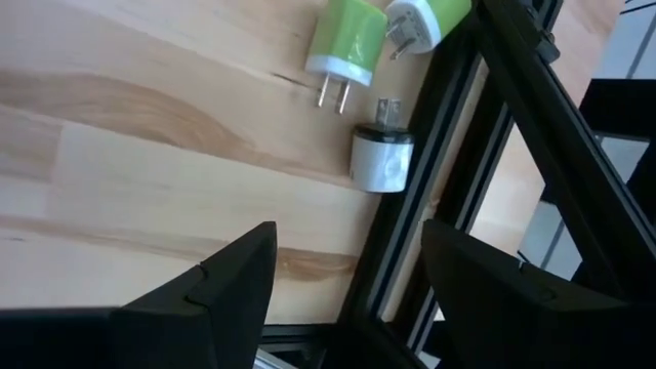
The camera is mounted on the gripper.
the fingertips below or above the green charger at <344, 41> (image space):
below
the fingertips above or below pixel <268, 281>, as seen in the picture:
above
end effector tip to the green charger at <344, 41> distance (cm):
9.5
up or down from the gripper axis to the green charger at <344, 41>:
up
